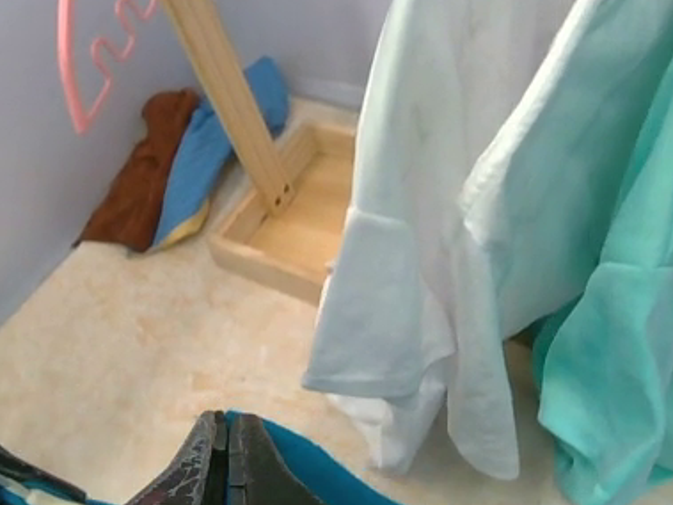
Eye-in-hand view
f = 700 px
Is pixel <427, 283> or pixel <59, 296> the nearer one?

Pixel <427, 283> is nearer.

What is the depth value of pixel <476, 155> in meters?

Around 0.455 metres.

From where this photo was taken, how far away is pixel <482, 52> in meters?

Roughly 0.475 metres.

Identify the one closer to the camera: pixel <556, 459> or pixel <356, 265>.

That would be pixel <356, 265>.

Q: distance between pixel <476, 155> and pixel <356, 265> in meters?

Somewhere around 0.126 metres.

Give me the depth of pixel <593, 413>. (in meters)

0.408 metres or so.

